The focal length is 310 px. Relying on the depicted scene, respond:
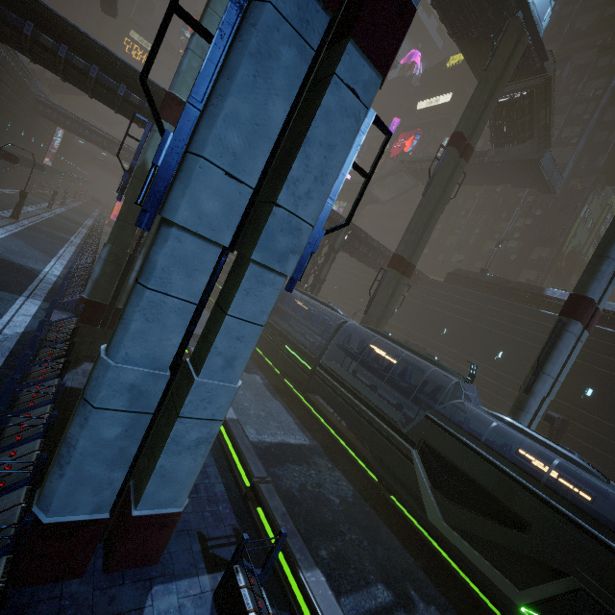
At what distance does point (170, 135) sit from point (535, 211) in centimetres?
4528

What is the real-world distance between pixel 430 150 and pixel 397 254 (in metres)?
46.2

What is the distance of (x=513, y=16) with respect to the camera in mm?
20109

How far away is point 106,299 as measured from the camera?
43.3 feet

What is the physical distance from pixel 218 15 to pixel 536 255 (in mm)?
40273

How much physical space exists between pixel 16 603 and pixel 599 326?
3097 centimetres

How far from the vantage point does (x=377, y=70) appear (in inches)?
186

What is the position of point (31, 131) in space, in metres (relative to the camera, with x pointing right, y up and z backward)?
(-35.83, 22.87, -39.88)

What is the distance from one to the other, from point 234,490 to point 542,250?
4271 cm

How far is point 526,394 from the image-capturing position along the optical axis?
13.4 m

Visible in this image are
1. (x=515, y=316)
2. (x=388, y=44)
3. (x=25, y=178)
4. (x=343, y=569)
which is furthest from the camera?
(x=25, y=178)

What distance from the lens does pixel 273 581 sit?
7328 mm

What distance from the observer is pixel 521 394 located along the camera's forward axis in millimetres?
13508

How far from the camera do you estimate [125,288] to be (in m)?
13.4

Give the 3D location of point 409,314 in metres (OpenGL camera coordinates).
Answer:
(11.55, -0.81, -34.72)

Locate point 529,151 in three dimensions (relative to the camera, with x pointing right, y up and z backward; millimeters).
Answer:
(21590, 15155, -29844)

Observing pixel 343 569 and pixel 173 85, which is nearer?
pixel 343 569

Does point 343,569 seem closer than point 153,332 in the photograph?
No

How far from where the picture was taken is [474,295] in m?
29.7

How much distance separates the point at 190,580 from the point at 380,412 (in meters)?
9.15

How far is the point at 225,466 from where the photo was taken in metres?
10.4

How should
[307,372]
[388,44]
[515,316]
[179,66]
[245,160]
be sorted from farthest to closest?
1. [515,316]
2. [307,372]
3. [179,66]
4. [388,44]
5. [245,160]

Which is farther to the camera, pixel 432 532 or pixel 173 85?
pixel 173 85
